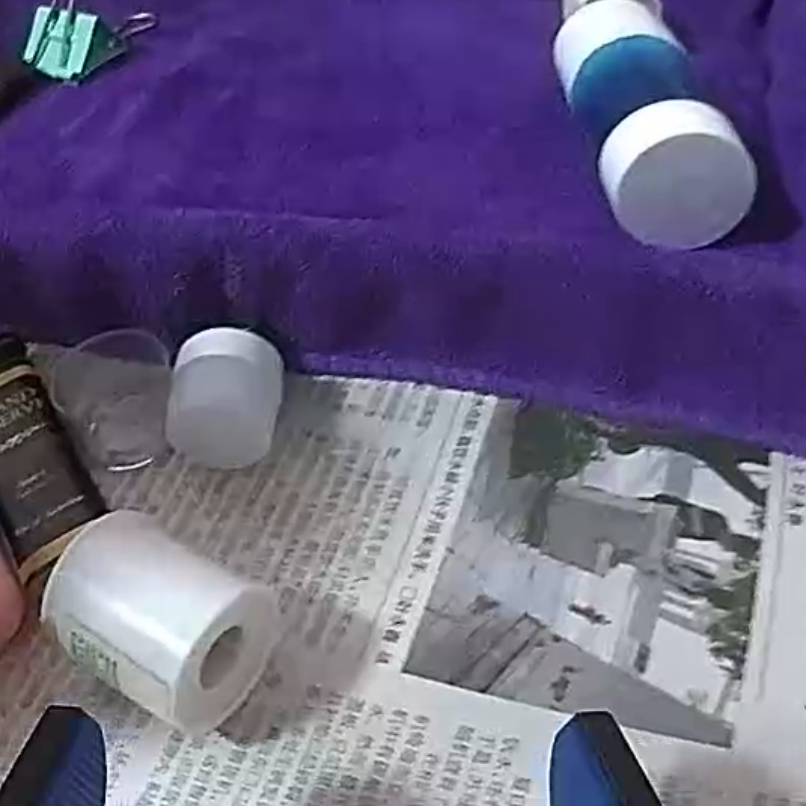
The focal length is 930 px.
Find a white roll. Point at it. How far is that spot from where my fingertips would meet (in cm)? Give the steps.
Where the fingertips would meet: at (338, 745), depth: about 12.9 cm
White roll: at (155, 618), depth: about 14.3 cm
Forward = object depth - fingertip depth = 14.3 - 12.9 = 1.4 cm
Right of the fingertips: about -2.8 cm
Down from the fingertips: about -1.6 cm
Total distance = sqrt(forward^2 + right^2 + down^2) = sqrt(1.4^2 + (-2.8)^2 + (-1.6)^2) = 3.5 cm
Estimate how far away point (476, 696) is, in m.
0.157
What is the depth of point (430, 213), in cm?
23.0
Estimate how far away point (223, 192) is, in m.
0.250
